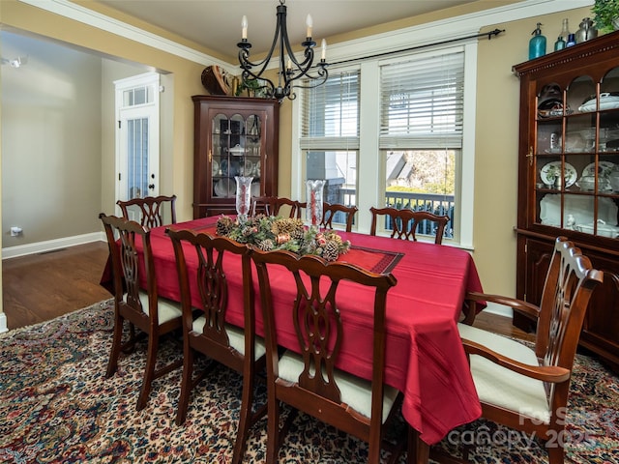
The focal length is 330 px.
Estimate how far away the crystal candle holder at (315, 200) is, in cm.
189.9
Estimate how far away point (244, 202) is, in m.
2.154
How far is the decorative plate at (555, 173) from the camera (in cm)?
254.3
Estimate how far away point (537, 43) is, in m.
2.543
